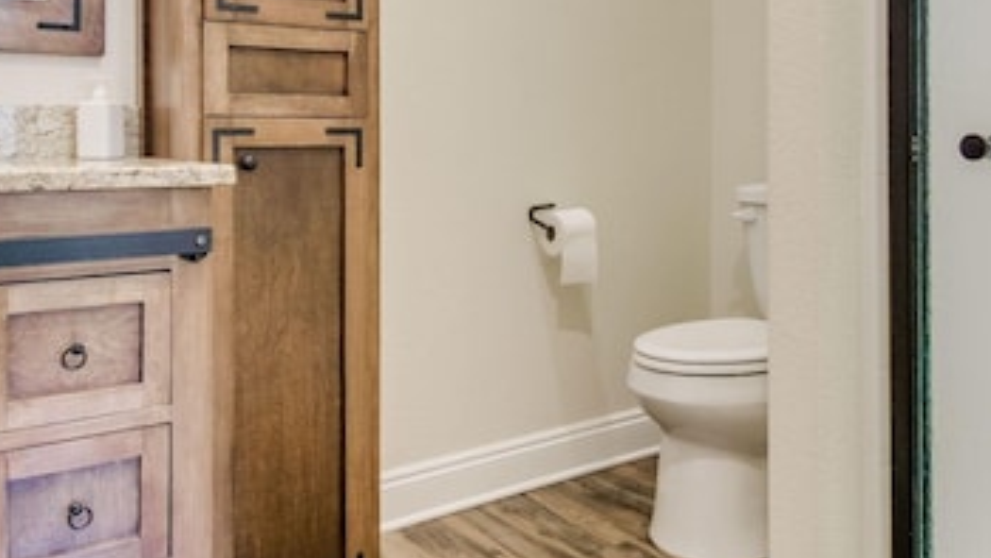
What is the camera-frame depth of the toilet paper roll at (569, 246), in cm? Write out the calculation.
Opposite edges: (566, 207), (566, 286)
Real span across the line of sight ≈ 22.9 cm
Apparent span = 286 - 207 = 79 px
Focal length ≈ 960 px
Distance from the camera = focal length · real span / apparent span = 960 · 22.9 / 79 = 278.3 cm
